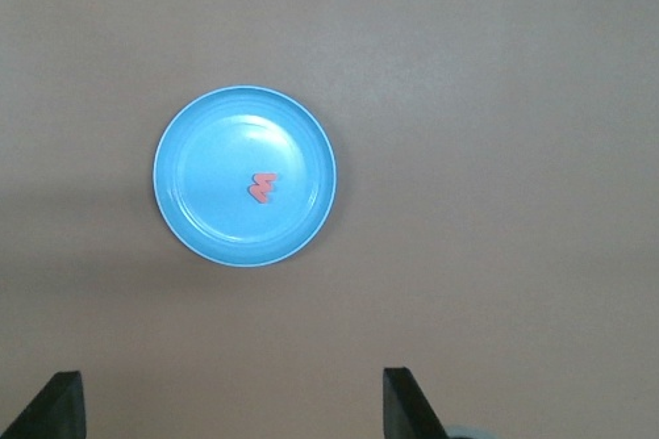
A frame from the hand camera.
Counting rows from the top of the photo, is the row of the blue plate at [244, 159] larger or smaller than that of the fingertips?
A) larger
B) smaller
B)
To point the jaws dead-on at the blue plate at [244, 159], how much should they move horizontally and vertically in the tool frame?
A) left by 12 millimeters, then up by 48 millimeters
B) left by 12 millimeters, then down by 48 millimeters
A)
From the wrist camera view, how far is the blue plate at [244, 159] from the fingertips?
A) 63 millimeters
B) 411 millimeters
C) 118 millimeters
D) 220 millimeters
B)
